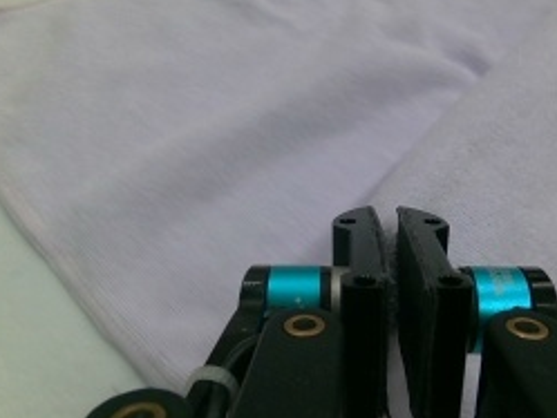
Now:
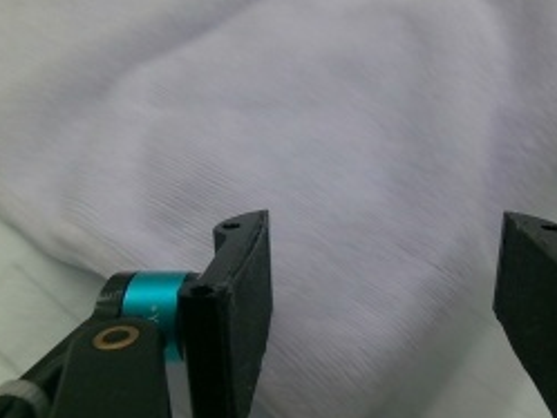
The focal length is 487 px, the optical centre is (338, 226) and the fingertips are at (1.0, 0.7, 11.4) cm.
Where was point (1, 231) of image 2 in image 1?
[102, 351]
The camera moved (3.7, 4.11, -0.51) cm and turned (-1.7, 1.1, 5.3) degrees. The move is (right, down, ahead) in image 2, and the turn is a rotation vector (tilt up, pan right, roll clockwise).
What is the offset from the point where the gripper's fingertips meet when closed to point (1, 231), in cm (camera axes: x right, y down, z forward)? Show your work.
Match in image 1: (102, 351)
Lens distortion: small
With the camera's turn undone = (102, 351) rotated by (1.7, -1.1, -5.3) degrees = (104, 358)
Shift in y = 358 - 231 = 127 px
Pixels from centre = 358 - 226 = 132 px
Depth = (focal length * move down - pixels from centre * move ahead) / shift = (487 * 4.11 - 132 * (-0.51)) / 127 = (2001.57 - (-67.32)) / 127 = 2068.89 / 127 = 16.3 cm
Right of the camera = (x - centre x) * depth / focal length = (1 - 338) * 16.3 / 487 = -11.3 cm
Down from the camera = (y - centre y) * depth / focal length = (231 - 226) * 16.3 / 487 = 0.2 cm
Offset = (right, down, depth) - fingertips = (-11.3, 0.2, 16.3) - (1.0, 0.7, 11.4) = (-12.3, -0.5, 4.9) cm
Would the fingertips close on that exact spot? no
